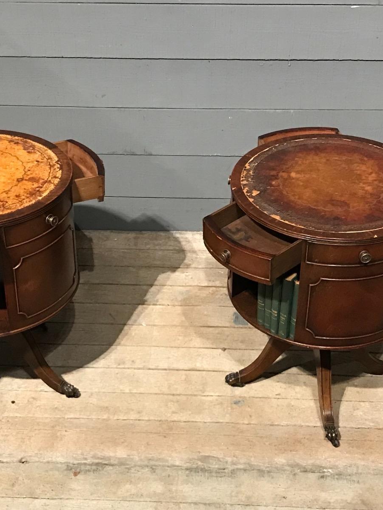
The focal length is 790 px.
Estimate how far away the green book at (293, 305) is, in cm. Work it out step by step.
Endpoints: (296, 279), (291, 339)
Real span ≈ 19.8 cm
Apparent span = √((296 − 291)² + (339 − 279)²) = 60 px
Depth = focal length × real span / apparent span = 790 × 19.8 / 60 = 260.7 cm
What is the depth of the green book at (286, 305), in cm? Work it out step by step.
Endpoints: (290, 275), (285, 338)
Real span ≈ 21.0 cm
Apparent span = √((290 − 285)² + (338 − 275)²) = 63 px
Depth = focal length × real span / apparent span = 790 × 21.0 / 63 = 263.3 cm
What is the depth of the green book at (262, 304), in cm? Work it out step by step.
Endpoints: (262, 283), (259, 325)
Real span ≈ 14.1 cm
Apparent span = √((262 − 259)² + (325 − 283)²) = 42 px
Depth = focal length × real span / apparent span = 790 × 14.1 / 42 = 265.2 cm
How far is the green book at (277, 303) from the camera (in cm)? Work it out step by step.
Endpoints: (278, 279), (273, 334)
Real span ≈ 18.4 cm
Apparent span = √((278 − 273)² + (334 − 279)²) = 55 px
Depth = focal length × real span / apparent span = 790 × 18.4 / 55 = 264.3 cm
